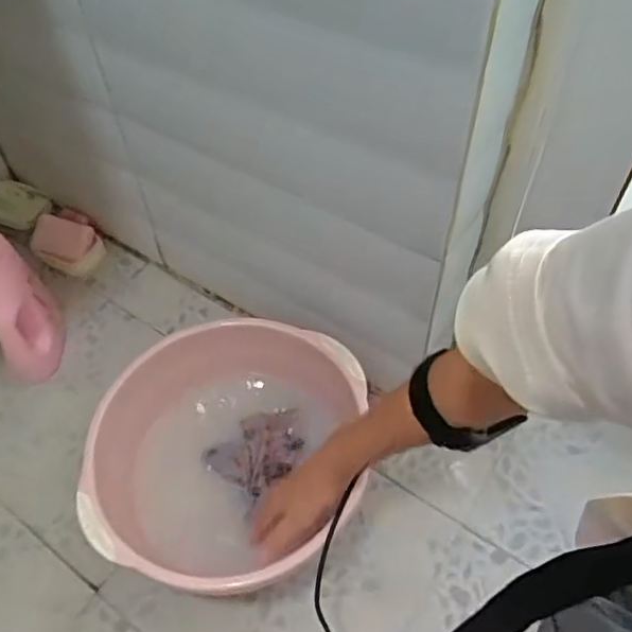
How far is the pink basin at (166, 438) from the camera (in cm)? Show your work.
Edge pixels: (95, 411), (364, 411)
True size ≈ 31.8 cm
Size in pixels = 364 − 95 = 269 px
Focal length ≈ 620 px
Distance from the camera = focal length × true size / size in pixels = 620 × 31.8 / 269 = 73.3 cm
